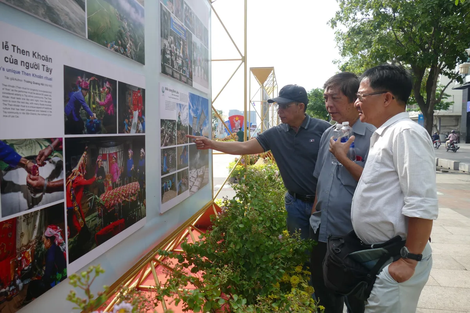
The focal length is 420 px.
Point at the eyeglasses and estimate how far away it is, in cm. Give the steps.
Position in the image: (370, 94)
Opposite edges: (356, 95), (394, 96)
Span in the image = √((394 − 356)² + (96 − 95)²) = 38 px
Real span ≈ 14.9 cm
Distance = focal length × real span / span in the image = 420 × 14.9 / 38 = 164.7 cm
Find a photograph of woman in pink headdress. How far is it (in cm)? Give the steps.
Position in the image: (102, 190)
Opposite edges: (80, 267), (117, 136)
Span in the image = √((117 − 80)² + (267 − 136)²) = 136 px
Real span ≈ 44.6 cm
Distance = focal length × real span / span in the image = 420 × 44.6 / 136 = 137.7 cm
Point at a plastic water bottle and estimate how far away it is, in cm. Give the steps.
Position in the image: (335, 138)
Opposite edges: (333, 164), (338, 123)
Span in the image = √((338 − 333)² + (164 − 123)²) = 41 px
Real span ≈ 19.3 cm
Distance = focal length × real span / span in the image = 420 × 19.3 / 41 = 197.7 cm
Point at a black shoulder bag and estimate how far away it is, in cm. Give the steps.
Position in the image: (357, 263)
Opposite edges: (324, 278), (404, 241)
Span in the image = √((404 − 324)² + (278 − 241)²) = 88 px
Real span ≈ 33.9 cm
Distance = focal length × real span / span in the image = 420 × 33.9 / 88 = 161.8 cm
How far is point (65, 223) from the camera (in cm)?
120.5
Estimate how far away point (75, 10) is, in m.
1.22
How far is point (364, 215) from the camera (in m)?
1.55
